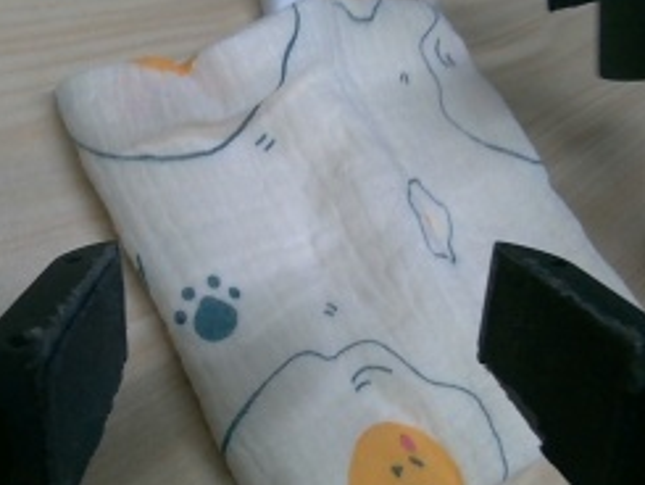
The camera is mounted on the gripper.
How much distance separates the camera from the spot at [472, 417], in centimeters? 15.3 centimeters
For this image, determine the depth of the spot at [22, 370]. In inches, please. 2.5 inches
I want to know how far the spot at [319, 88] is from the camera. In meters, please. 0.167 meters
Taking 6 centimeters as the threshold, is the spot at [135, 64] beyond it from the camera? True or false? true
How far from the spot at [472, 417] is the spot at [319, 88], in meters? 0.099 meters
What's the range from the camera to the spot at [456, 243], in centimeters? 18.3 centimeters
